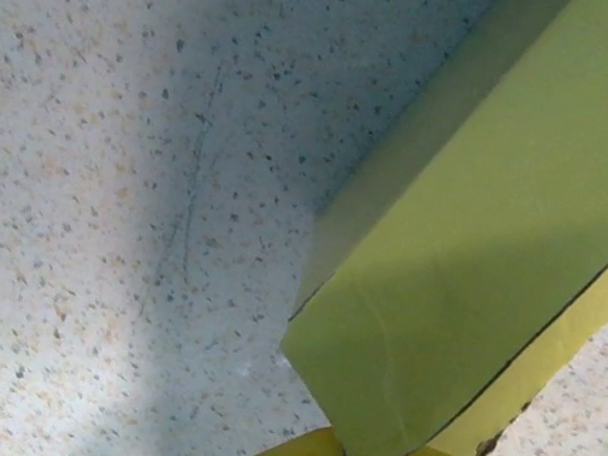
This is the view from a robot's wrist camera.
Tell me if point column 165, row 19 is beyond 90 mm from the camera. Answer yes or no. yes
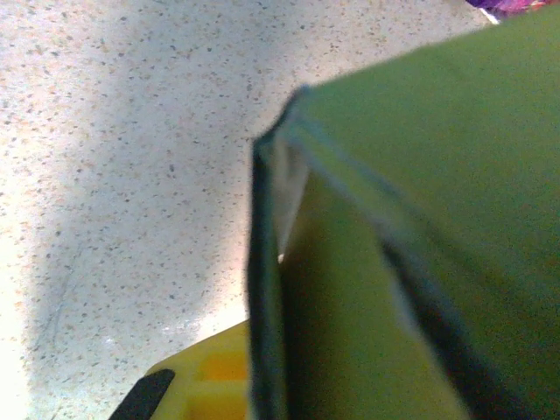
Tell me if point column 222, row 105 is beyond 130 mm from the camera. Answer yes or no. yes
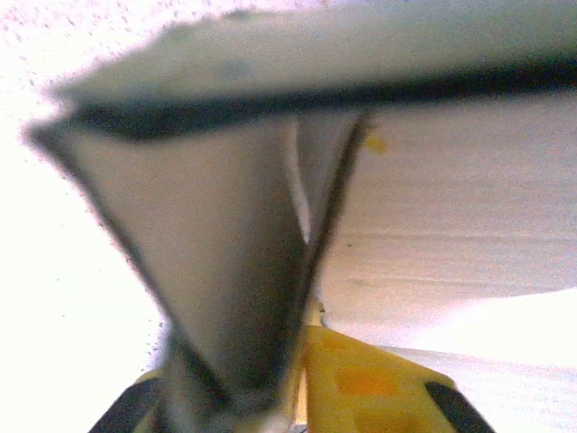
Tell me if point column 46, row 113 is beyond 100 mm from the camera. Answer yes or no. yes
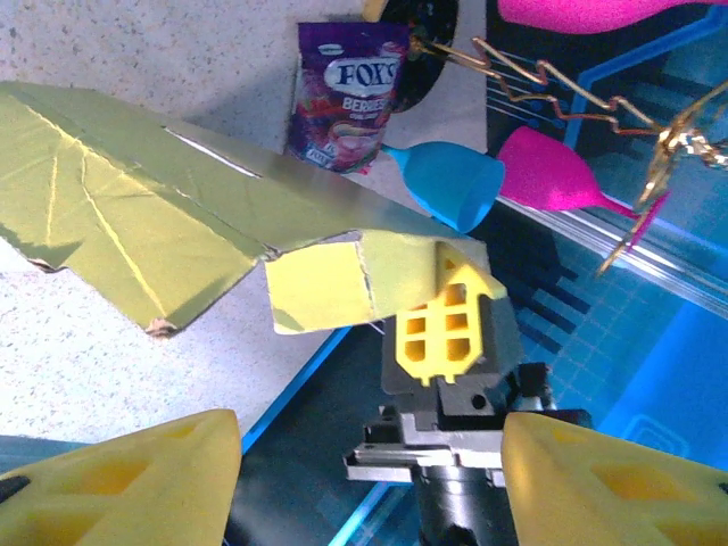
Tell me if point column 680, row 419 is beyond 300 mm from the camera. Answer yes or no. yes
